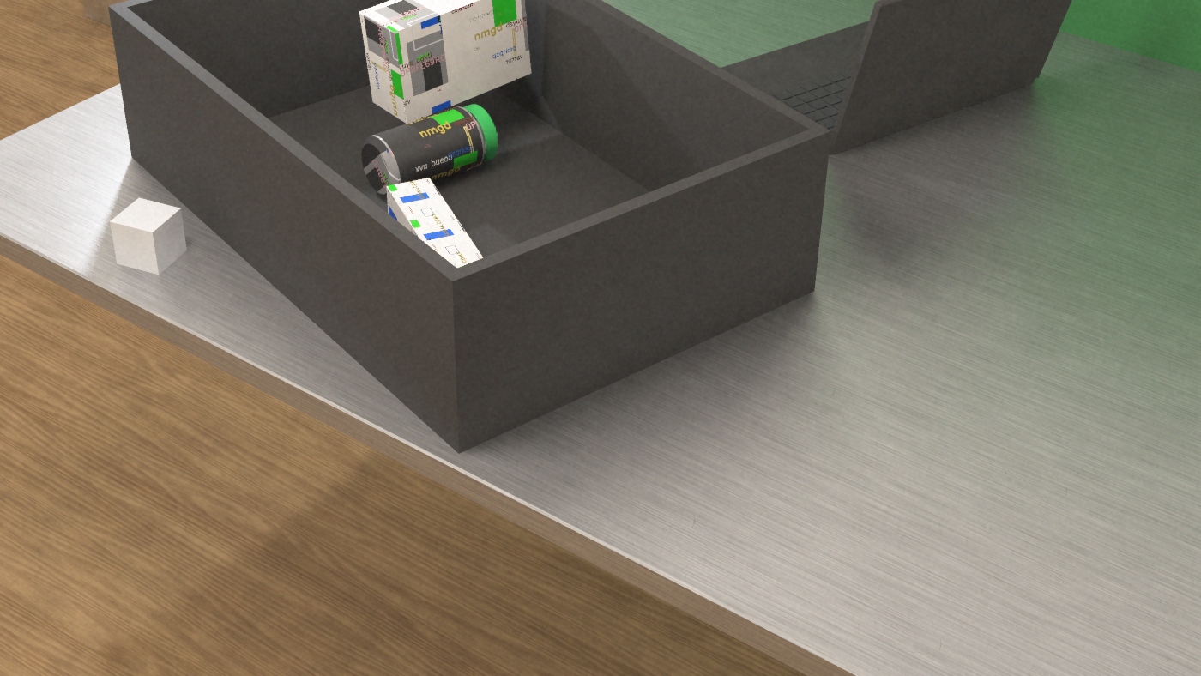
Prompt: Estimate the camera's range to the jar at pixel <430, 147>.
Response: around 5.8 ft

Prompt: I'd like the distance from the camera to the box at pixel <442, 51>.
Response: around 5.8 ft

Prompt: what is distance of the cube at pixel <148, 236> to the camera
Response: around 5.4 ft

